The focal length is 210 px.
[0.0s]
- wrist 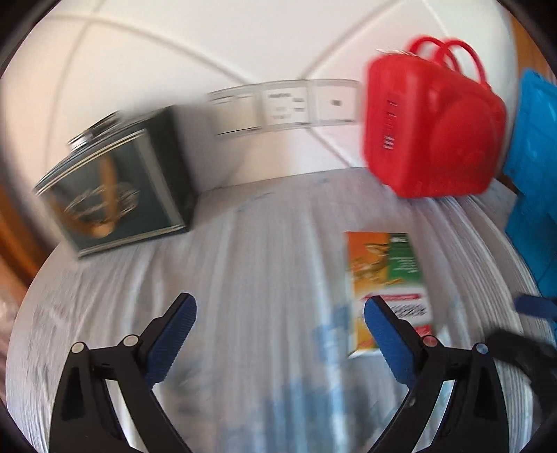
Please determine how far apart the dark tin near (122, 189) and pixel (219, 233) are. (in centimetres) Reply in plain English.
Looks like 15.6 cm.
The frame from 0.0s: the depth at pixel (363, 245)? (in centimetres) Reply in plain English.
Estimated at 22.9 cm.
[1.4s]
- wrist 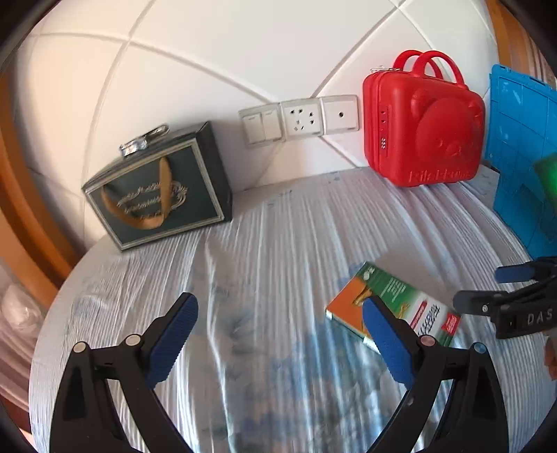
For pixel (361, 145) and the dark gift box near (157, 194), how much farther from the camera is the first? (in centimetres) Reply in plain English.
I'd say 10.9 cm.
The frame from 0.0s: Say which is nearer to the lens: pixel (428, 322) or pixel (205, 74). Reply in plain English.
Pixel (428, 322).
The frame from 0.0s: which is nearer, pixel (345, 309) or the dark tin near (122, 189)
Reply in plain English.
Should be pixel (345, 309).
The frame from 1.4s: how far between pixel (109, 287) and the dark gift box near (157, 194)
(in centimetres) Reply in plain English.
About 20.9 cm.
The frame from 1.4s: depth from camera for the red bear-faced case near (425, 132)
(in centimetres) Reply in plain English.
The camera is 27.0 cm from the red bear-faced case near (425, 132).
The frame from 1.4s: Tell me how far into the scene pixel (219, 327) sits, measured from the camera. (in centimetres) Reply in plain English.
The depth is 23.6 cm.
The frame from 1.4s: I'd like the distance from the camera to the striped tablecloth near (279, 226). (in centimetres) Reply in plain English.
It's 35.8 cm away.
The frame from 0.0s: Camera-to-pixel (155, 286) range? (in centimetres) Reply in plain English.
It's about 23.7 cm away.
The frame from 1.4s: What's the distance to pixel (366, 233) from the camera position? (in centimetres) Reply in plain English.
30.8 cm or so.
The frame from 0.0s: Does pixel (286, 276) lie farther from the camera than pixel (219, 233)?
No
